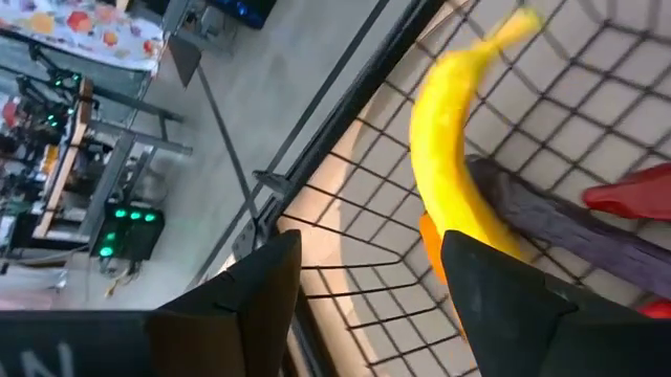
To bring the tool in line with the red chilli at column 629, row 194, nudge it right.
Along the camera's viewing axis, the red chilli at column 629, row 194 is one hundred eighty-three millimetres out.
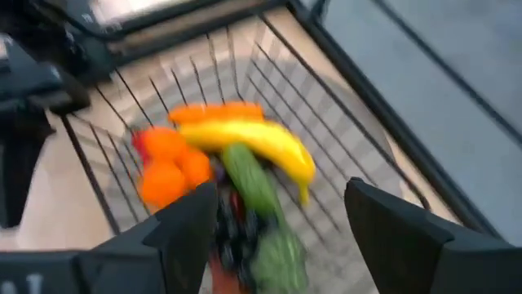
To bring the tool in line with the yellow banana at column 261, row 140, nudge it left.
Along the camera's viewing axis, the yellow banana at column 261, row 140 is two hundred ninety-three millimetres out.
